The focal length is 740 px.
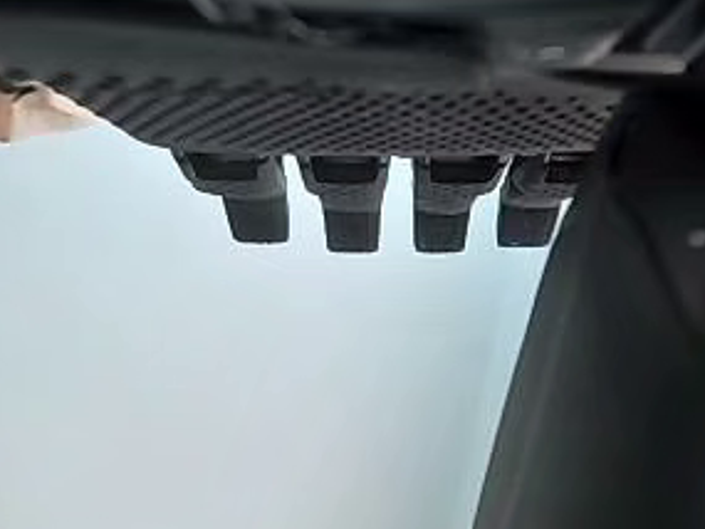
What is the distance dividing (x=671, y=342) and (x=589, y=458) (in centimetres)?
1.1

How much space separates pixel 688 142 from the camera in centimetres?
5.1

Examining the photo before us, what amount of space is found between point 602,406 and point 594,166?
19mm

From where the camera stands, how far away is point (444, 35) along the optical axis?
5.4cm

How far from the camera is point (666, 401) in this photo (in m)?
0.049

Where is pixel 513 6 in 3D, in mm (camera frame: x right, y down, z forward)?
(11, -17, 50)

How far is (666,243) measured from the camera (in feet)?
0.163

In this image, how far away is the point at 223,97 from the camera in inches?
3.10

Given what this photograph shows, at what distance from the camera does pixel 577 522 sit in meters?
0.054

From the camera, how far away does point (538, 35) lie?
0.053 meters

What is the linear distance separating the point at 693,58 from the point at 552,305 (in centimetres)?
2.1

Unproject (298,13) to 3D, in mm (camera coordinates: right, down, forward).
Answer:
(-4, -17, 54)

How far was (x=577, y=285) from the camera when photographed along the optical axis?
56 mm

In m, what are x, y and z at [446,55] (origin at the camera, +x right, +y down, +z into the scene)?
(0.007, -0.015, 0.056)

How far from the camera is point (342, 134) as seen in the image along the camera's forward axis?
89 mm

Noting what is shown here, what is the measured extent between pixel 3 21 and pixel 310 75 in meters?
0.022
